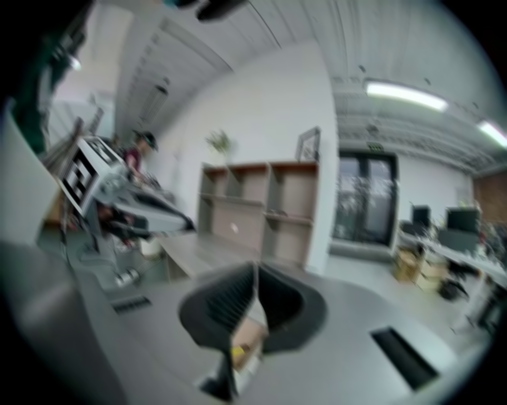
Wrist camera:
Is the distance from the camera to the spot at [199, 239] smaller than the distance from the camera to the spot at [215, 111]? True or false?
true
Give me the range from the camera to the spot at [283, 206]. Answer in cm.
roughly 71.6 cm
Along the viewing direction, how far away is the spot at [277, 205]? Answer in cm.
roughly 73.2 cm
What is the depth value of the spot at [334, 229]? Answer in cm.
roughly 275.1 cm
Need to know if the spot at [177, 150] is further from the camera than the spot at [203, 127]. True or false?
true
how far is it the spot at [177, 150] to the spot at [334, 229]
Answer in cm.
roughly 379.9 cm
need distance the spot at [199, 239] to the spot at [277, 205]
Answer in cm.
roughly 64.3 cm
